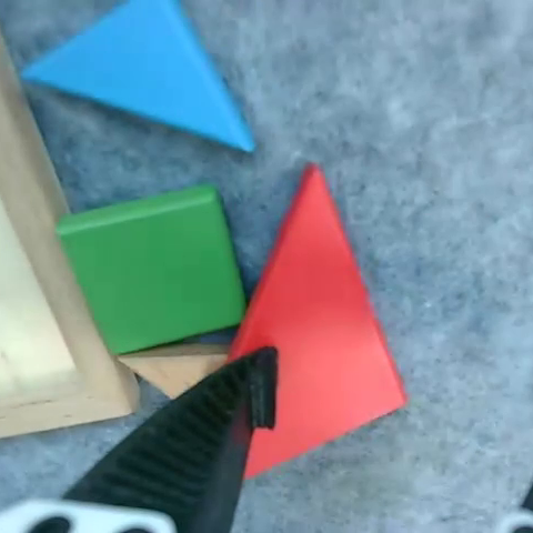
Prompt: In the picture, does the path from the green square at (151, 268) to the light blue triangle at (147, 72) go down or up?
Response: Up.

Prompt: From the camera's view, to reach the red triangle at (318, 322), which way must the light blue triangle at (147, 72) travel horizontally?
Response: Right.

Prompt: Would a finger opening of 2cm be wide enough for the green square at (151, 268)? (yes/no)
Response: No.

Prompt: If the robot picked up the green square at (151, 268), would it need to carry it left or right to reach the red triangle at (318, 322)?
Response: Right.

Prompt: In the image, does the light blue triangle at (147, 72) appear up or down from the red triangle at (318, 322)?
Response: Up.

